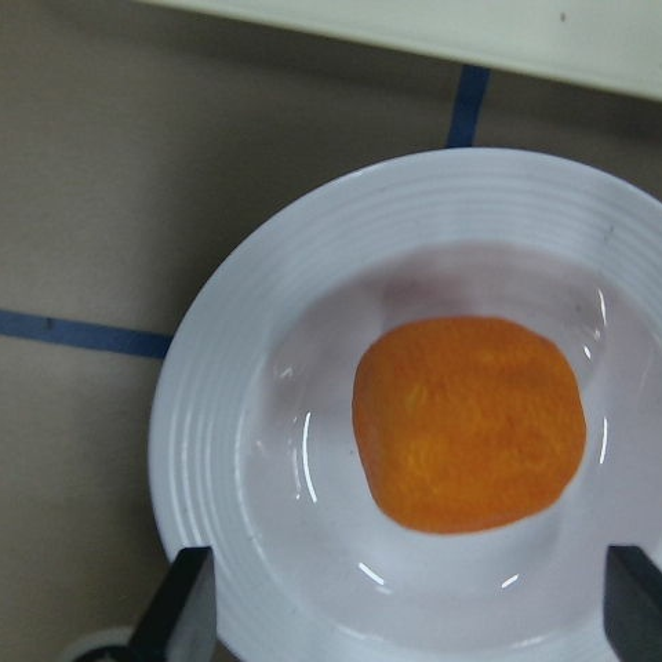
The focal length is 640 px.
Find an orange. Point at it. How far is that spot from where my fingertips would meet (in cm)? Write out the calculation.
Where the fingertips would meet: pixel (403, 562), depth ≈ 16.0 cm
Orange: pixel (470, 424), depth ≈ 18.0 cm
Forward = object depth - fingertip depth = 18.0 - 16.0 = 2.0 cm
Right of the fingertips ≈ 2.0 cm
Down from the fingertips ≈ -3.2 cm
Total distance = √(forward² + right² + down²) = √(2.0² + 2.0² + (-3.2)²) = 4.3 cm
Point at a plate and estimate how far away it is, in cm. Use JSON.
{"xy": [545, 242], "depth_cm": 21.2}
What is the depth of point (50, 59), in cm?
21.9
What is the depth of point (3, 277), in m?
0.23
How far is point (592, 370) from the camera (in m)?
0.24
